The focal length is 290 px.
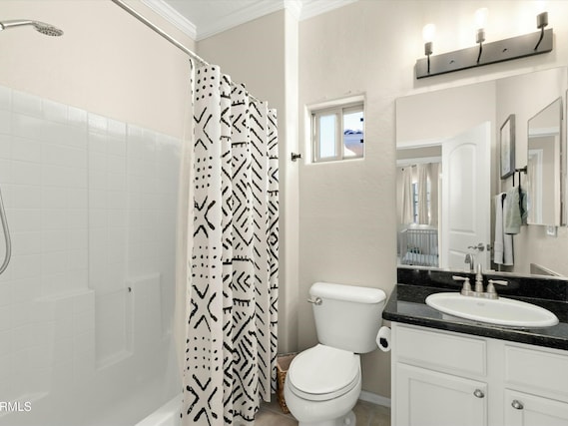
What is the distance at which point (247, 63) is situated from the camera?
2212 mm

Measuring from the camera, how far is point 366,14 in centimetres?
196

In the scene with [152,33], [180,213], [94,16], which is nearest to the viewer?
[180,213]

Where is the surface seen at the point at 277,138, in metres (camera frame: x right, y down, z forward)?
(-0.05, -0.49, 1.90)

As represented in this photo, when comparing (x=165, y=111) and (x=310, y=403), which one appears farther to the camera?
(x=165, y=111)

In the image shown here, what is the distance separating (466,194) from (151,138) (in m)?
2.05

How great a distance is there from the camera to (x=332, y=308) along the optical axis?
1843 millimetres

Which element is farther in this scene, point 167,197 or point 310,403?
point 167,197

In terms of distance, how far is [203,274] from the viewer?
134 cm

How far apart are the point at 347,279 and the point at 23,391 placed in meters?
1.83

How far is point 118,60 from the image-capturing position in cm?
181

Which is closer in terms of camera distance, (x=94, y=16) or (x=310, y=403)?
(x=310, y=403)

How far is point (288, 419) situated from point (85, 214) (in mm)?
1702

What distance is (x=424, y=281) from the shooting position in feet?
5.83

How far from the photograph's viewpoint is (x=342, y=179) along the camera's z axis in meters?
2.03

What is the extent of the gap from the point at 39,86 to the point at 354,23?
75.3 inches

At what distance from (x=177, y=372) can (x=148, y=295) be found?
21.4 inches

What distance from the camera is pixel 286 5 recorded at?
6.69 feet

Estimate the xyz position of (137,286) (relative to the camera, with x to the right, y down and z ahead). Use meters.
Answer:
(-0.97, 0.49, 1.92)

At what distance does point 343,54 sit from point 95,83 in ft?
5.22

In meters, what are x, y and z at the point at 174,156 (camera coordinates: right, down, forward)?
(-0.84, -0.43, 2.21)

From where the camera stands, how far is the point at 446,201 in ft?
5.76

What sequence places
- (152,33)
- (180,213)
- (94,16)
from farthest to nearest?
1. (152,33)
2. (94,16)
3. (180,213)
